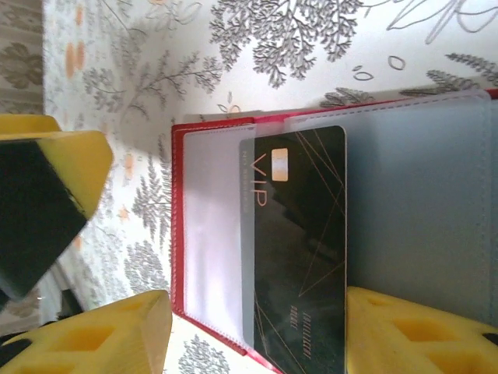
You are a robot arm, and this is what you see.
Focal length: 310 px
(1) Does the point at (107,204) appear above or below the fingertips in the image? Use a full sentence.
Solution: The point at (107,204) appears above the fingertips in the image.
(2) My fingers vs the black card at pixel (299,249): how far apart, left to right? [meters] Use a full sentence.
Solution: The horizontal offset in the image from the tool tip to the black card at pixel (299,249) is 0.015 m to the right.
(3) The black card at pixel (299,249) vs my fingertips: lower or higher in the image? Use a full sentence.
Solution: In the image, the black card at pixel (299,249) appears higher than the fingertips.
